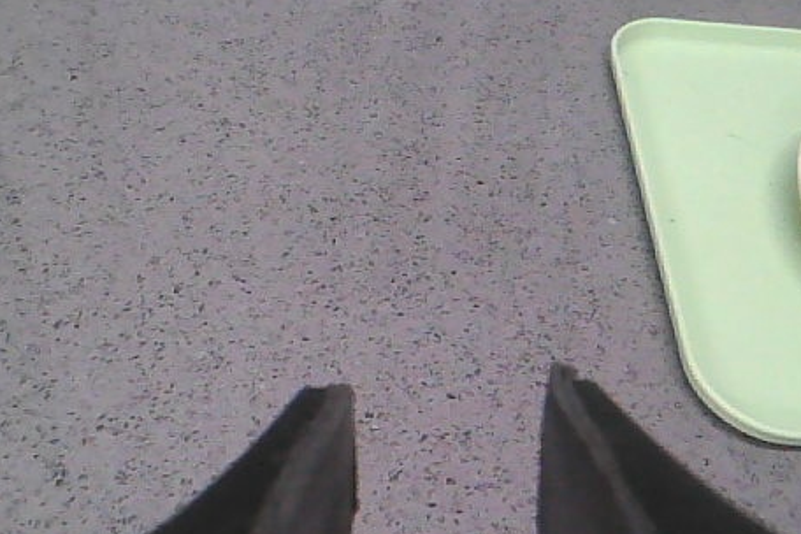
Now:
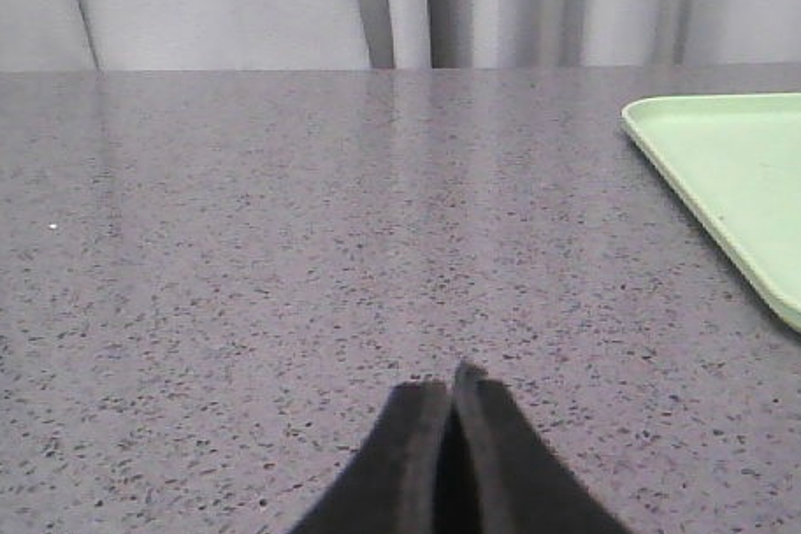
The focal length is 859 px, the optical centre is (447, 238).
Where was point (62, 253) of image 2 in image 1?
[48, 195]
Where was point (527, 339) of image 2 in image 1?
[469, 373]
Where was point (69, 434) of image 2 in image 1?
[74, 457]
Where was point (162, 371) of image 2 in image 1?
[151, 383]
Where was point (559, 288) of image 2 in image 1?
[508, 305]
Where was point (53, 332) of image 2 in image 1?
[50, 318]
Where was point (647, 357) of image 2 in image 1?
hidden
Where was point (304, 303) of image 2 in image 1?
[278, 299]
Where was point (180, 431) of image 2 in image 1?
[168, 463]
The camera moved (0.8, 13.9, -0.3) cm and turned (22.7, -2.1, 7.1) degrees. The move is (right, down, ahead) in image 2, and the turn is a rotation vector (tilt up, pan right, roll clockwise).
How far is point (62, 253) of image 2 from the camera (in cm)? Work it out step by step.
Match in image 1: (48, 195)
Lens distortion: small
Corrected for the turn = (48, 195) rotated by (-22.7, 2.1, -7.1) degrees = (78, 597)
Parallax in y = 597 − 253 = 344 px
Pixels from centre = 597 − 238 = 359 px
Depth = (focal length × move down − pixels from centre × move ahead) ÷ parallax = (859 × 13.9 − 359 × (-0.3)) ÷ 344 = (11940.1 − (-107.7)) ÷ 344 = 12047.8 ÷ 344 = 35.0 cm
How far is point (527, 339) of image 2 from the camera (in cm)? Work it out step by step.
Match in image 1: (469, 373)
Lens distortion: small
Corrected for the turn = (469, 373) rotated by (-22.7, 2.1, -7.1) degrees = (550, 760)
Parallax in y = 760 − 339 = 421 px
Pixels from centre = 760 − 238 = 522 px
Depth = (focal length × move down − pixels from centre × move ahead) ÷ parallax = (859 × 13.9 − 522 × (-0.3)) ÷ 421 = (11940.1 − (-156.6)) ÷ 421 = 12096.7 ÷ 421 = 28.7 cm
